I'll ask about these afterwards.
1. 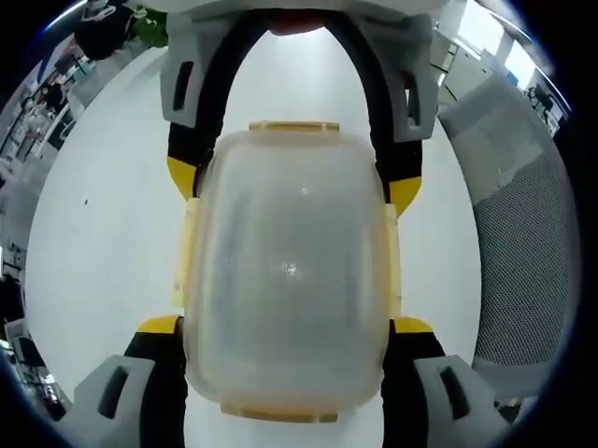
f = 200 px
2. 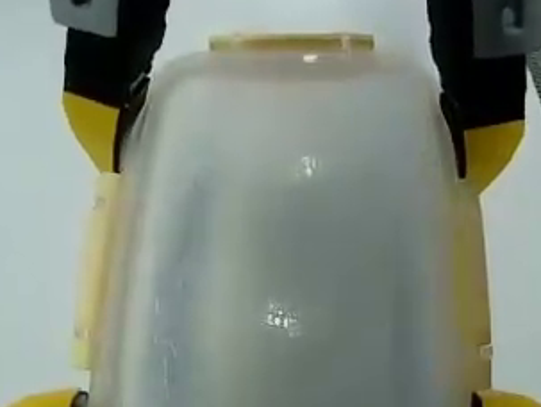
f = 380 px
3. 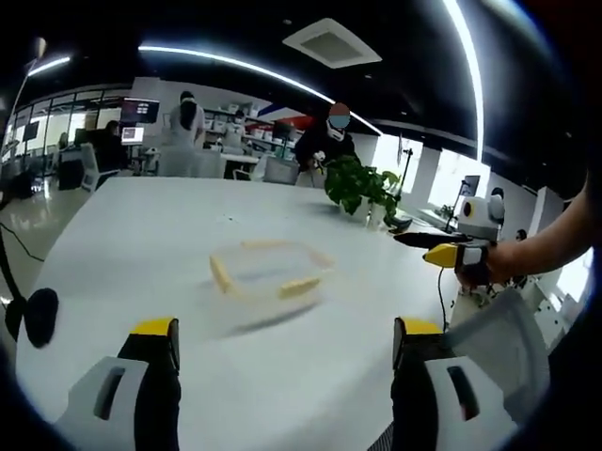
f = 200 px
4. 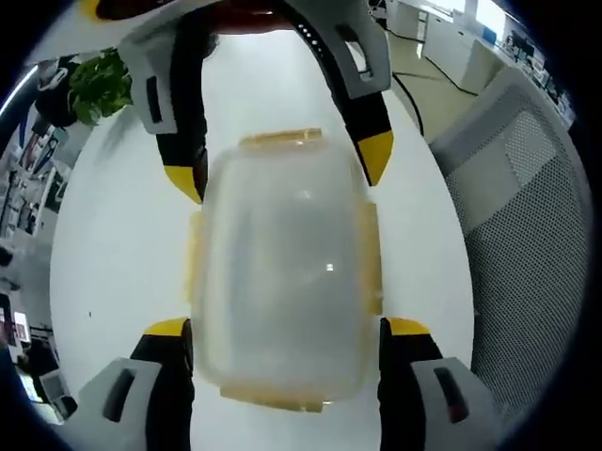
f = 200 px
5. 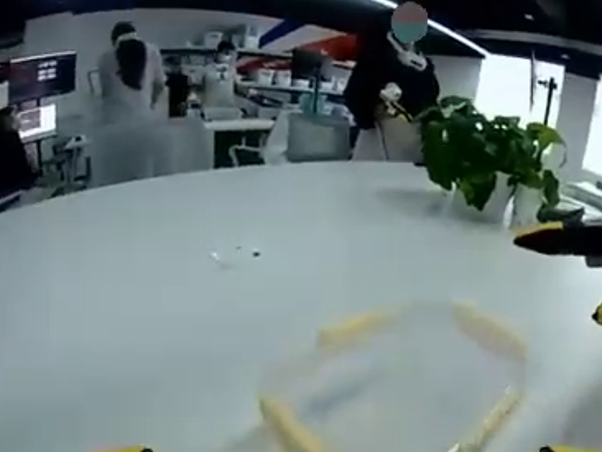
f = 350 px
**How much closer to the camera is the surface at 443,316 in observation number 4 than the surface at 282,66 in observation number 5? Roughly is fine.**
195 in

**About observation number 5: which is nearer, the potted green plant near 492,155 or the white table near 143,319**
the white table

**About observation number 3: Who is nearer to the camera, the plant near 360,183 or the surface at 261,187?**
the plant near 360,183

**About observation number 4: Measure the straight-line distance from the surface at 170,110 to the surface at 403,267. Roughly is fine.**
roughly 8 in

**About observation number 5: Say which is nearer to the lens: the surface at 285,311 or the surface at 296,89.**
the surface at 285,311

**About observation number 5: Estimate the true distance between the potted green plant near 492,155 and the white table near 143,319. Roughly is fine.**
roughly 28 in

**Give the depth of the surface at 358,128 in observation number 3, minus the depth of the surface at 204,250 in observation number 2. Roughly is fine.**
209 in

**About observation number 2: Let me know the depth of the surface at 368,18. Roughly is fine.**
roughly 9 in

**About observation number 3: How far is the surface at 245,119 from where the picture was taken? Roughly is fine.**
roughly 192 in

